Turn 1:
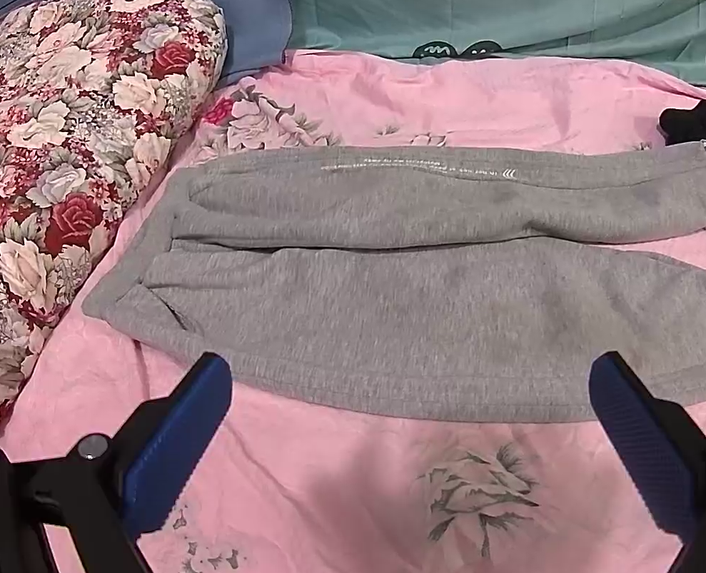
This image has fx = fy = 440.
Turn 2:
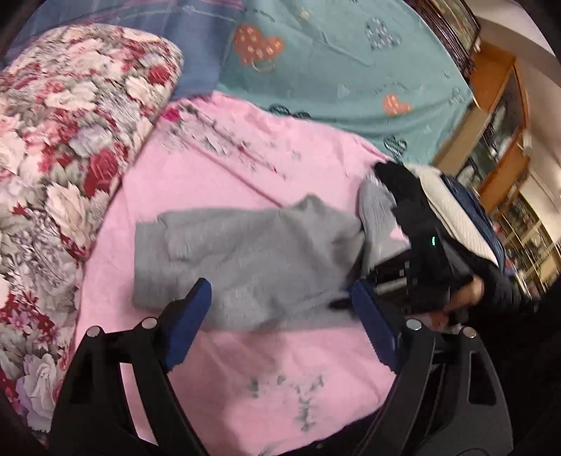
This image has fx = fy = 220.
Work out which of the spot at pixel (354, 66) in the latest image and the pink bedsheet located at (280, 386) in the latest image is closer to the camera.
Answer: the pink bedsheet located at (280, 386) in the latest image
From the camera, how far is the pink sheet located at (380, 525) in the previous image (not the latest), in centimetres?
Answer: 24.1 centimetres
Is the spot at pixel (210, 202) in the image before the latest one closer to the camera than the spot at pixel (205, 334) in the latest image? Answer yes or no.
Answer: no
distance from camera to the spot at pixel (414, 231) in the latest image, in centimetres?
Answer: 16.8 centimetres
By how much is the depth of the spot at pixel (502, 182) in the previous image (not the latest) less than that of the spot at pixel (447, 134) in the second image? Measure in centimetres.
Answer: 41.5 centimetres
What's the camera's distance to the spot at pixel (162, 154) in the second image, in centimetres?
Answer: 33.3 centimetres
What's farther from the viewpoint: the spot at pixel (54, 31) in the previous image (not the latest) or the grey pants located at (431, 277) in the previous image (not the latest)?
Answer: the spot at pixel (54, 31) in the previous image (not the latest)
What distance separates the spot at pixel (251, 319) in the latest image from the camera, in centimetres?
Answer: 20.6 centimetres
